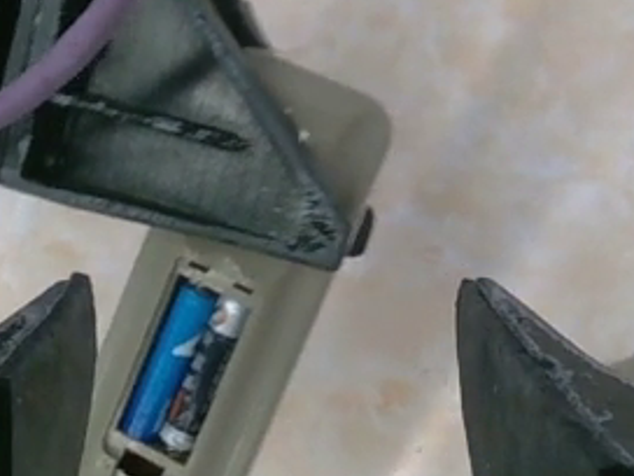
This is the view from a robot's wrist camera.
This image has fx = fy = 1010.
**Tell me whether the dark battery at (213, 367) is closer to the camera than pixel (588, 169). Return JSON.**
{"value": true}

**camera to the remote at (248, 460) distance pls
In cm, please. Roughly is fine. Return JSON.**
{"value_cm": 26}

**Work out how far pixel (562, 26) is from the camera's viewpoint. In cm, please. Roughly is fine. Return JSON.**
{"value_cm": 43}

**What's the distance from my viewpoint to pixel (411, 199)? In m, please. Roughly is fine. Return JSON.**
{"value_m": 0.42}

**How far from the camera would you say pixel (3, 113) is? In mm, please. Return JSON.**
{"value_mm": 224}

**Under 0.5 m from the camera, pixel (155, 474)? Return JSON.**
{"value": true}

